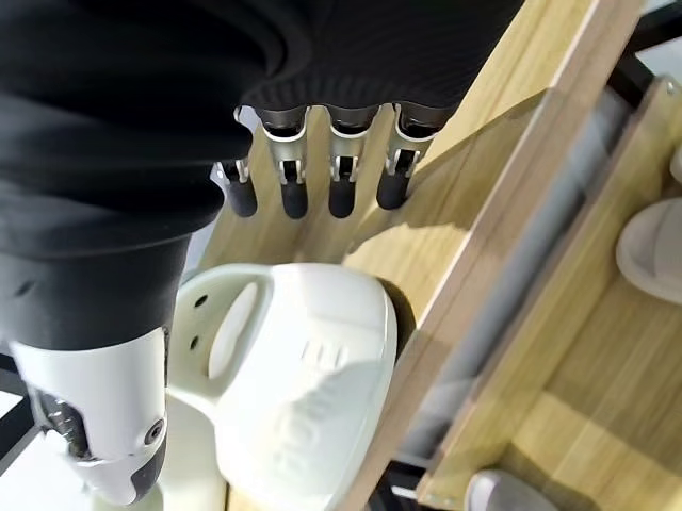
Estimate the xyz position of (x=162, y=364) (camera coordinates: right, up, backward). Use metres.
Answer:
(-0.038, -0.022, -0.079)

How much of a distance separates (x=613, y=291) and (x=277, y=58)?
44.9cm

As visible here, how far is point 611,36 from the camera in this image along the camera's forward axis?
10.2cm

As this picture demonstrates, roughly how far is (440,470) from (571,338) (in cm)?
22.2

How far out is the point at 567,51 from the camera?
99mm

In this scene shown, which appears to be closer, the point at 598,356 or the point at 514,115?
the point at 514,115

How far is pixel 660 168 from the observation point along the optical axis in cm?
35.0

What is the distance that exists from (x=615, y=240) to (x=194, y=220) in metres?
0.45

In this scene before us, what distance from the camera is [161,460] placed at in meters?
0.09

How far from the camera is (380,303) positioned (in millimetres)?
118

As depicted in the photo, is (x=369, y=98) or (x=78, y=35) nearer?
(x=78, y=35)

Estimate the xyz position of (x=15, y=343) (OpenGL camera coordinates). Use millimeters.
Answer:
(-56, -13, -61)

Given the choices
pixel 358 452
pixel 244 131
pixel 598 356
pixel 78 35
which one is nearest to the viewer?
pixel 78 35

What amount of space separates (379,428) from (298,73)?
10.9cm

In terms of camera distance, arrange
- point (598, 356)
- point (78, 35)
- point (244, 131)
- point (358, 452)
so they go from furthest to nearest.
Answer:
point (598, 356) → point (358, 452) → point (244, 131) → point (78, 35)

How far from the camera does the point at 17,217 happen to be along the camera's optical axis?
0.160ft

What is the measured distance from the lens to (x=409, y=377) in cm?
11.4

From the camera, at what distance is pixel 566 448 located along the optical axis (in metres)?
0.36

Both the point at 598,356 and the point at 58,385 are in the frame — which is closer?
the point at 58,385

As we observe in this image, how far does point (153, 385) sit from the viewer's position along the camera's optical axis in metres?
0.08

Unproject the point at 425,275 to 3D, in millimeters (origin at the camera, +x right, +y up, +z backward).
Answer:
(36, -1, -119)

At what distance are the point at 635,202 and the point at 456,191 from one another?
0.37 meters

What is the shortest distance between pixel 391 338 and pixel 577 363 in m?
0.38
